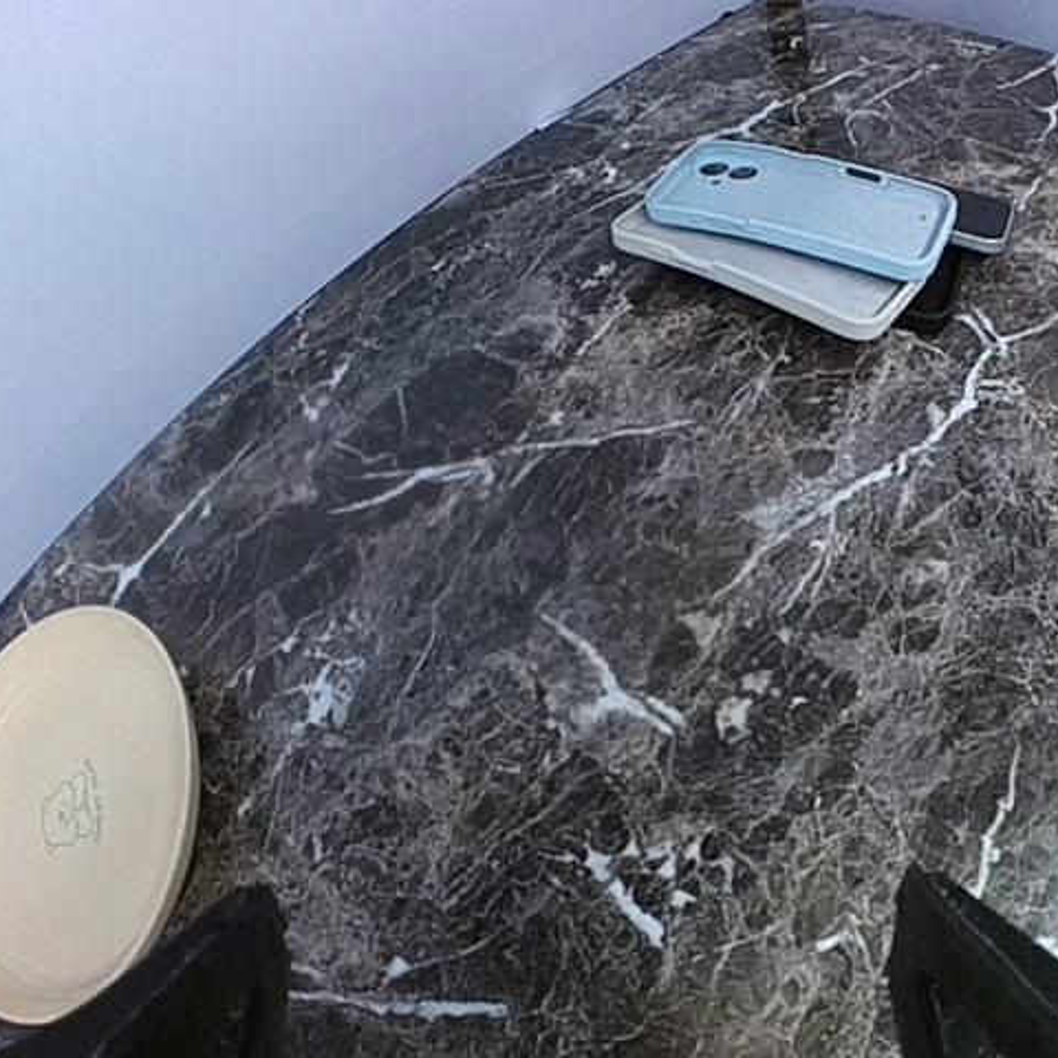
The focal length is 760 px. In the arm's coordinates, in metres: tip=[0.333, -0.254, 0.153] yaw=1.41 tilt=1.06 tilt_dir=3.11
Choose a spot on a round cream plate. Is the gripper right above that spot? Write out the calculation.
Round cream plate: at (65, 783)
Going straight down, the gripper lands at: (691, 970)
Gap right in the image ≈ -0.282 m
Gap up in the image ≈ 0.065 m
Image right, in the arm's axes = (cos(yaw), sin(yaw)) = (cos(1.41), sin(1.41)) = (0.160, 0.987)
Image up, in the arm's axes = (-sin(yaw), cos(yaw)) = (-0.987, 0.160)
Move = gap right × image right + gap up × image up = -0.282 × (0.160, 0.987) + 0.065 × (-0.987, 0.160) = (-0.109, -0.268) m
Goal = tip + move = (0.333, -0.254) + (-0.109, -0.268) = (0.224, -0.522) m
Distance to move = √((-0.109)² + (-0.268)²) = 0.289 m
Lined up (within 0.02 m)? 0.289 ≥ 0.02, so no
